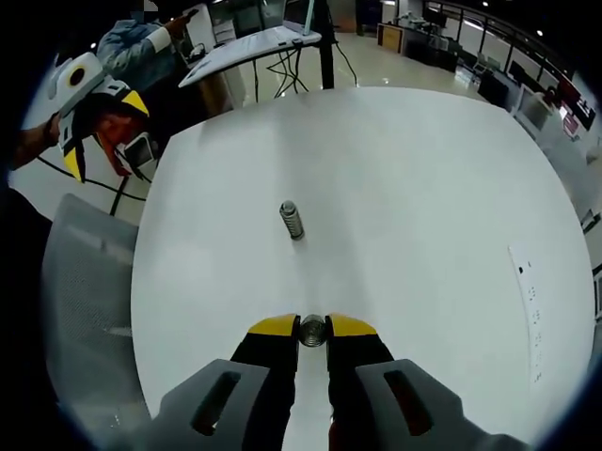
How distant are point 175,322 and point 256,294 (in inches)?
4.60

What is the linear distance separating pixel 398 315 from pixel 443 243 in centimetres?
10.2

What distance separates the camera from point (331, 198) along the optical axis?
0.238 meters

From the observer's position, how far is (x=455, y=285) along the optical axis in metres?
0.174

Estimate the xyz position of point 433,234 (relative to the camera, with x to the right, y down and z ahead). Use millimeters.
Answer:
(147, 6, 204)

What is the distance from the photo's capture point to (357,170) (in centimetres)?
25.5

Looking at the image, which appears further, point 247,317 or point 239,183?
point 239,183

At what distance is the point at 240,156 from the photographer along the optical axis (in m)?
0.292

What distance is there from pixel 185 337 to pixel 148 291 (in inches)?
3.73

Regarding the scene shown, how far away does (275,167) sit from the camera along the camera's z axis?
0.887 feet

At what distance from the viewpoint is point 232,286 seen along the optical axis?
0.199 meters

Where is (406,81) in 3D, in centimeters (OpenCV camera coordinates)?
(141.3, -214.8, 201.7)

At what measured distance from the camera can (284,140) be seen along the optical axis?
0.298 metres

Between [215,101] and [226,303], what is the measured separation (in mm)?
2113

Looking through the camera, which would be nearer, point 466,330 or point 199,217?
point 466,330

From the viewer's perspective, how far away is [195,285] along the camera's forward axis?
202mm

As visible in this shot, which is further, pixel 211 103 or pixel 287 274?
pixel 211 103
